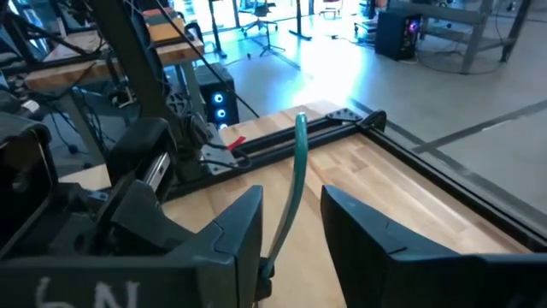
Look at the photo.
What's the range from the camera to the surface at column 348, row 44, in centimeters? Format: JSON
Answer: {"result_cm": 405}
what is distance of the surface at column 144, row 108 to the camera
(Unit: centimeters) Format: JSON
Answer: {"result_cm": 39}
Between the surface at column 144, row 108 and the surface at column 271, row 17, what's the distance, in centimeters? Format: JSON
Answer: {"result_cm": 494}
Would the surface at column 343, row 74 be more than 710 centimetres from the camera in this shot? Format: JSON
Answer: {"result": false}
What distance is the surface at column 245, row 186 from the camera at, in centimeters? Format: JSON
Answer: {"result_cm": 50}
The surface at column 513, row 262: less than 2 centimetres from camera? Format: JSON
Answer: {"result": false}
